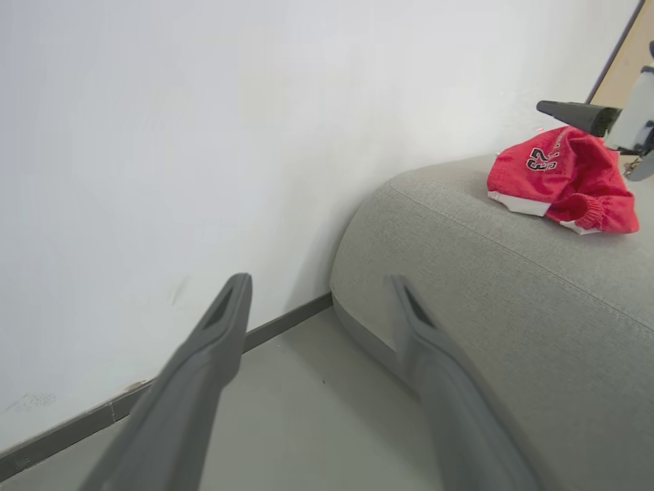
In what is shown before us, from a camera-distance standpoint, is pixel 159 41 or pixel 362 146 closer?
pixel 159 41

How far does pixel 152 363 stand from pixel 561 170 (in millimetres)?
588

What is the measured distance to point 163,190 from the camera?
33.1 centimetres

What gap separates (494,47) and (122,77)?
666 mm

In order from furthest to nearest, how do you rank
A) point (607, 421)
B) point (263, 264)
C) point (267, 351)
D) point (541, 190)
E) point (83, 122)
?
point (267, 351) → point (263, 264) → point (541, 190) → point (607, 421) → point (83, 122)

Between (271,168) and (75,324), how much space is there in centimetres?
27.2

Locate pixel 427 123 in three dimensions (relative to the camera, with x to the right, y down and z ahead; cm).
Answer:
(18.6, -22.4, 60.9)

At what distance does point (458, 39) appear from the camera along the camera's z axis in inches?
20.97

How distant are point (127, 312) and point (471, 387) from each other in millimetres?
408

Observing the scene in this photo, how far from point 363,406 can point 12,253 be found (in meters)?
0.512

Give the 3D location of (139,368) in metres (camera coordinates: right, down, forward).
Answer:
(-0.250, 0.165, 0.444)

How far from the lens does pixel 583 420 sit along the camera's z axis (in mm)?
360

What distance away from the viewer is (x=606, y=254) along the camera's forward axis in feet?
1.248

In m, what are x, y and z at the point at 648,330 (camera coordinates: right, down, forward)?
(0.323, 0.086, 0.324)

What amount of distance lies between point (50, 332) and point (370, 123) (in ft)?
1.535

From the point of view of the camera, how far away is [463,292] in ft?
1.396

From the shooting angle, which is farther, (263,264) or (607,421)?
(263,264)

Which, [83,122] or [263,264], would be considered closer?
[83,122]

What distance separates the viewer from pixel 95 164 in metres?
0.273

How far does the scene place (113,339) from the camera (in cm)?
38.6

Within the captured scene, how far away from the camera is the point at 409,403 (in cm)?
58.8

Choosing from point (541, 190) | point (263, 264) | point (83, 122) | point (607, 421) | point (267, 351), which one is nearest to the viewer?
point (83, 122)

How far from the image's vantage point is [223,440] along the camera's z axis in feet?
1.540
